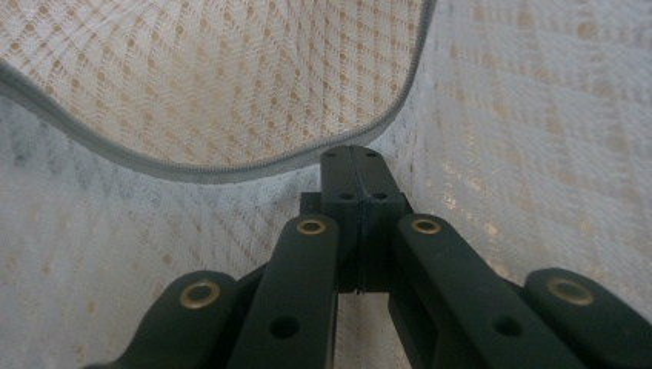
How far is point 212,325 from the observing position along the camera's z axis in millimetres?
50

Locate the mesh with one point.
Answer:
(538,116)

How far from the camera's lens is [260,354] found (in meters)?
0.044

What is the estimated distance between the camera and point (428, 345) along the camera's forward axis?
0.064m

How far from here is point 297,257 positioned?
6.3cm

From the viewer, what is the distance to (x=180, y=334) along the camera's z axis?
0.158ft

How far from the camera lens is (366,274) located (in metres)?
0.083
